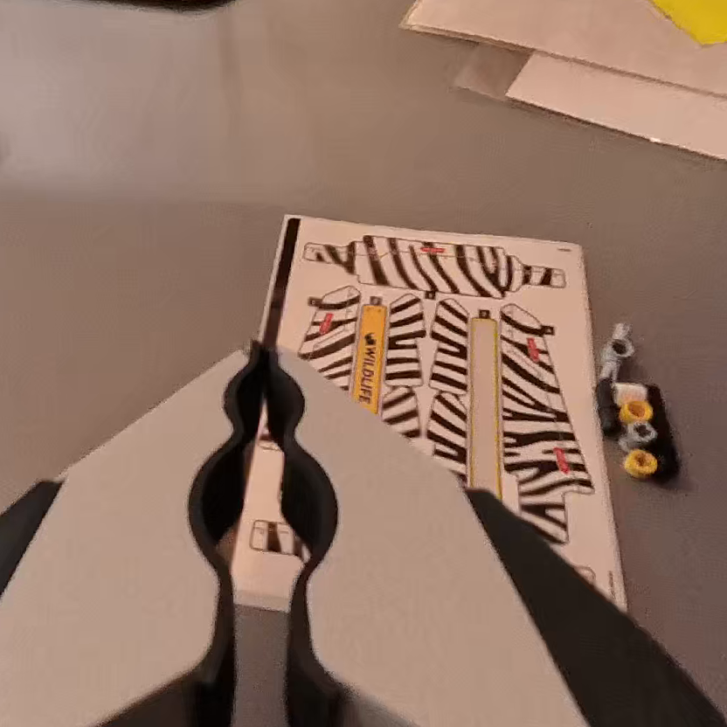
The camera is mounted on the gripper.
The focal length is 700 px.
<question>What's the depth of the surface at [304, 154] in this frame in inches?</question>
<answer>It's 11.2 in away.</answer>
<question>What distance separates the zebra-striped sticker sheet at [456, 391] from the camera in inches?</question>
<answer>Estimated at 8.7 in.</answer>
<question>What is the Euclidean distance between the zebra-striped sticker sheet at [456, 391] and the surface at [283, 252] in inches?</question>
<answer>It comes to 3.1 in.</answer>
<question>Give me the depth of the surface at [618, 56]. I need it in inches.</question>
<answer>Roughly 13.7 in.</answer>
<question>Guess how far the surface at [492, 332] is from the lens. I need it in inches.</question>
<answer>It's roughly 9.4 in from the lens.</answer>
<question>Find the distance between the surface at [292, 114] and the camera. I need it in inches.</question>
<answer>The camera is 11.8 in from the surface at [292, 114].</answer>
